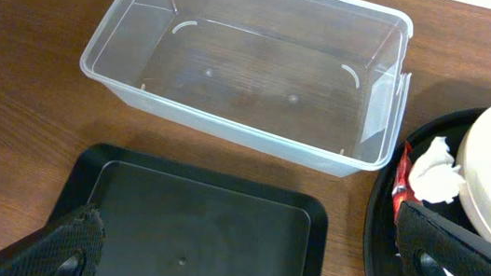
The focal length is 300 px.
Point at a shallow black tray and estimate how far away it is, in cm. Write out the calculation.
Location: (201, 224)
Endpoints: (58, 200), (321, 266)
Size in the image = √((321 − 58)² + (266 − 200)²) = 271 px
Actual size ≈ 27.5 cm
Depth = focal length × actual size / size in the image = 300 × 27.5 / 271 = 30.4 cm
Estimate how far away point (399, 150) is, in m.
0.348
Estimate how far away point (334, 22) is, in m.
0.369
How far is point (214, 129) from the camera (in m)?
0.328
